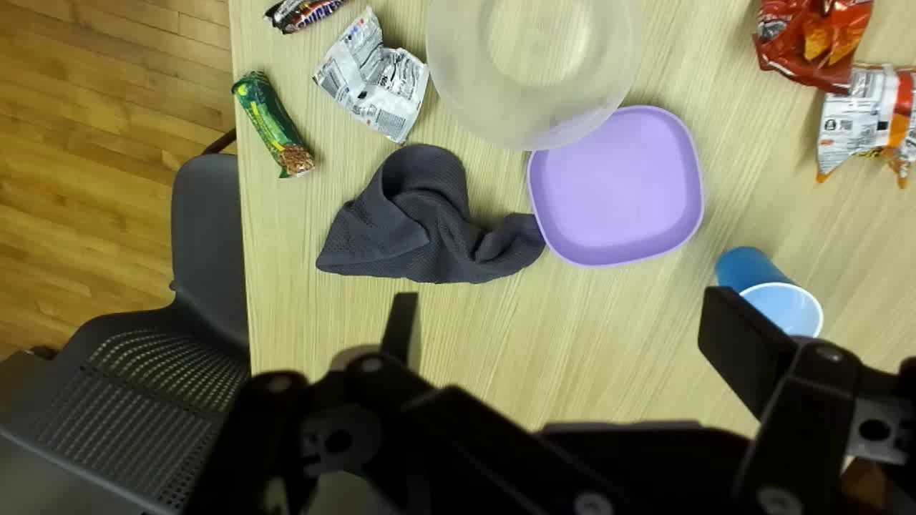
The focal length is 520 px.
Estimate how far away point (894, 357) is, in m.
0.64
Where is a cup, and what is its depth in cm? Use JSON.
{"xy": [781, 303], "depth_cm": 53.3}
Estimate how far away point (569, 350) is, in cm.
74.1
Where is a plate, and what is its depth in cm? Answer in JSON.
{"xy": [616, 185], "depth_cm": 61.7}
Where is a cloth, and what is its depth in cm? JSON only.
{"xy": [429, 221], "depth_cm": 65.1}
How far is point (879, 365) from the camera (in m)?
0.65
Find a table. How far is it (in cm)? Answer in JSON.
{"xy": [501, 344], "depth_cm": 76.2}
